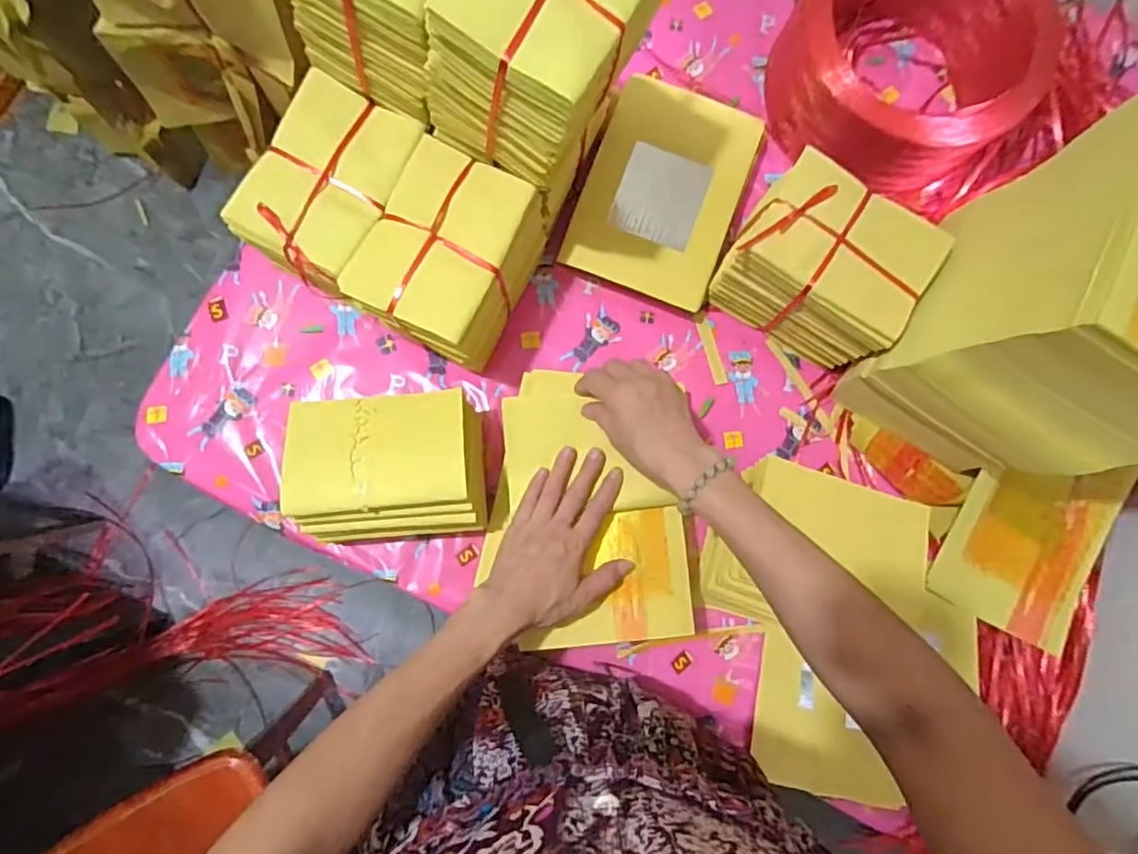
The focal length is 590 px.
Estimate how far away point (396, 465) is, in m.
0.522
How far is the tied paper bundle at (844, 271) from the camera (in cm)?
60.7
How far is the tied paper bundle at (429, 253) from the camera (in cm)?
59.0
